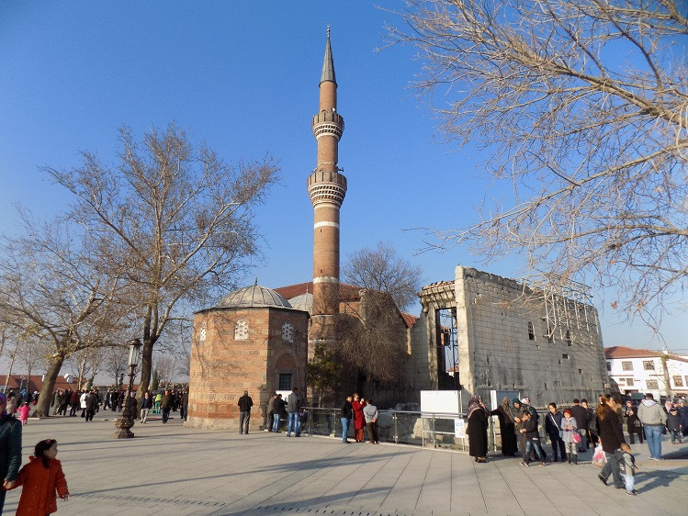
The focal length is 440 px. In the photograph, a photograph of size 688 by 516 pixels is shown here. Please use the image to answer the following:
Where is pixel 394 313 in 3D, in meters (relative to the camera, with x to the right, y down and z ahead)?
(3.75, 4.12, 32.50)

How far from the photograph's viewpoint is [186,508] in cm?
538

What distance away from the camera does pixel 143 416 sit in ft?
60.2

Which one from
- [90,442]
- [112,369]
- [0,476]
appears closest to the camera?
[0,476]

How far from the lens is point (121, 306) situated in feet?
57.4

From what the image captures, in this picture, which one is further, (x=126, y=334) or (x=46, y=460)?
(x=126, y=334)

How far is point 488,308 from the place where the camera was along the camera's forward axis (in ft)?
72.7

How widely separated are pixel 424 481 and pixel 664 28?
6897mm

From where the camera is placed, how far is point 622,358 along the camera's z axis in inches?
2059

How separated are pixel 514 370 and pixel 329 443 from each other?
13894 mm

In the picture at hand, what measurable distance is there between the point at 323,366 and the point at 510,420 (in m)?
18.7

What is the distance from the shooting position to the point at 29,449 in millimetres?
10414

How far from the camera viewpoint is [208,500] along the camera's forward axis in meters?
5.73

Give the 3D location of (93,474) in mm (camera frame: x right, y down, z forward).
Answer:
(-4252, 3668, 7430)

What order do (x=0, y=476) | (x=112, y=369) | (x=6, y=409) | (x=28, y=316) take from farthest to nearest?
1. (x=112, y=369)
2. (x=28, y=316)
3. (x=6, y=409)
4. (x=0, y=476)

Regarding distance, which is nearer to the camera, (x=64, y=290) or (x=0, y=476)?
(x=0, y=476)

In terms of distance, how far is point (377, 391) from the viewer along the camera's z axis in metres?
32.6

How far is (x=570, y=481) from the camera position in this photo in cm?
706

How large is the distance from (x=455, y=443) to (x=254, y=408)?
752 centimetres

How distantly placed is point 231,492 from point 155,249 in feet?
43.6

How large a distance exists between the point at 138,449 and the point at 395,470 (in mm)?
6392

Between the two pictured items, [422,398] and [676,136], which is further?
[422,398]

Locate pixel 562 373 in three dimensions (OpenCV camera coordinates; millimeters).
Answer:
(13141, 6930, 26314)
